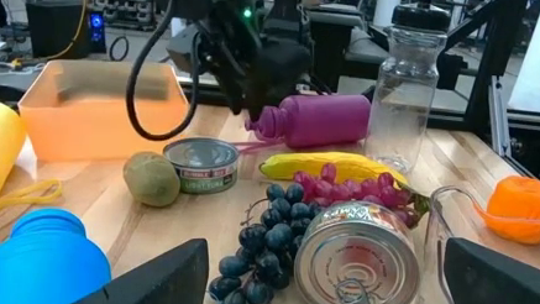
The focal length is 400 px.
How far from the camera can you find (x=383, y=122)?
519mm

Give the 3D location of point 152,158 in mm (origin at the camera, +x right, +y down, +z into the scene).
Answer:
(-117, 7, 408)

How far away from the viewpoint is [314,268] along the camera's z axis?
0.886 ft

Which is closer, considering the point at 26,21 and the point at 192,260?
the point at 192,260

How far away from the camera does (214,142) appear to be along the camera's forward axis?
47.9 centimetres

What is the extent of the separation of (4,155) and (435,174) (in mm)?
510

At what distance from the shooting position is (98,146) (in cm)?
49.4

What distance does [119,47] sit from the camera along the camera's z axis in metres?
4.876

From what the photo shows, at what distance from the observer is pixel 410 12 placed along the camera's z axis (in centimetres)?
47.4

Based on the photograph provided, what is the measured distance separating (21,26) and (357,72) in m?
4.312

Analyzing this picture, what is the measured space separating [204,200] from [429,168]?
33.4 cm

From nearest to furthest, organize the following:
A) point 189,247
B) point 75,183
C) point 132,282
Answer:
point 132,282, point 189,247, point 75,183

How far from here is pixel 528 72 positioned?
2.624 metres

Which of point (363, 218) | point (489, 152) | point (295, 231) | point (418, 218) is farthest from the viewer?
point (489, 152)

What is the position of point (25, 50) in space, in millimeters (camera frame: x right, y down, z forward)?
(-2384, -988, 4112)

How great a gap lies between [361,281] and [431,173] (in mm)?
334

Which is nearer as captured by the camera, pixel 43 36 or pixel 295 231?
pixel 295 231

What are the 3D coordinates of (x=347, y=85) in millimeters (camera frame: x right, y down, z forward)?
(218, -182, 1118)

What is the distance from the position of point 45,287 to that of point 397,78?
1.404ft

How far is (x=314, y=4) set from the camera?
1.061 m

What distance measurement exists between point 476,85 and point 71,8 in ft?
13.439

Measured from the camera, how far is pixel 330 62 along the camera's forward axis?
1079 millimetres

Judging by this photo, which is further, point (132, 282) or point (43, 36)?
point (43, 36)
